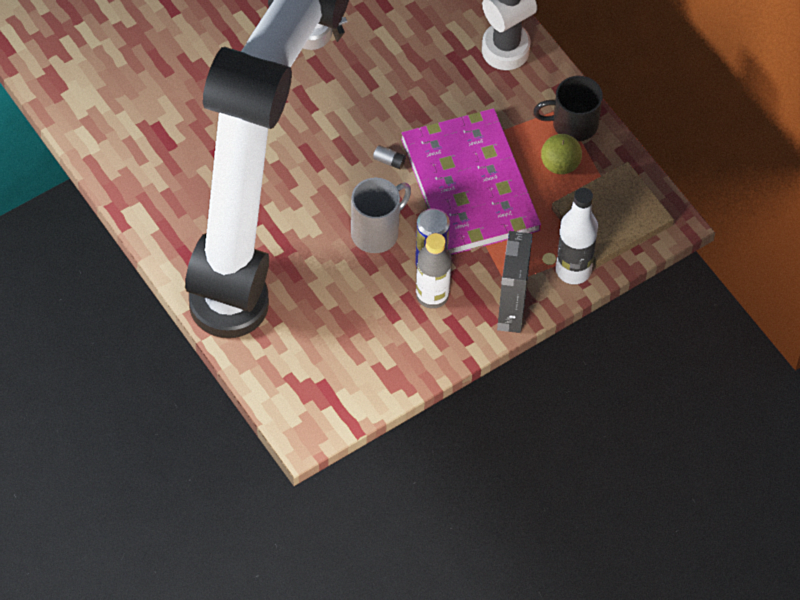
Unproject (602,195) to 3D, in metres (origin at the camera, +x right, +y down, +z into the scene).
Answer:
(0.342, -0.176, 5.352)

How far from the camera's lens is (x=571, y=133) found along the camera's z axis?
541.1cm

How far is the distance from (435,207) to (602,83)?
0.965 meters

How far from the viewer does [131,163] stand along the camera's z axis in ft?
17.686

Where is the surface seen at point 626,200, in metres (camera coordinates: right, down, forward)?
(0.382, -0.168, 5.348)

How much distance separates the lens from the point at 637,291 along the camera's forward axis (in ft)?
20.201

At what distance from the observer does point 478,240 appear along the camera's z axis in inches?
208.81

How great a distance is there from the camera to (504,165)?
5379 mm

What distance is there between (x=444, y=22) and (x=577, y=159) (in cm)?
38.4

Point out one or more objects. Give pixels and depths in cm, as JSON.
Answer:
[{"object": "battery", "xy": [389, 157], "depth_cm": 537.9}, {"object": "box", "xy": [620, 212], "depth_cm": 533.6}]

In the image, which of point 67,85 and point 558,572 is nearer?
point 67,85

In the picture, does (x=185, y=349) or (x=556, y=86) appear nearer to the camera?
(x=556, y=86)

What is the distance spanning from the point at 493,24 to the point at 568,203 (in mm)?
340

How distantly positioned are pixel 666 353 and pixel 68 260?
3.846 feet

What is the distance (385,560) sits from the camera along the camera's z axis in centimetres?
585.8

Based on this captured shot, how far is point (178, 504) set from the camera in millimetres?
5907

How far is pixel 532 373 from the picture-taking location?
238.64 inches

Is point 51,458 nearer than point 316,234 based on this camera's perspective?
No
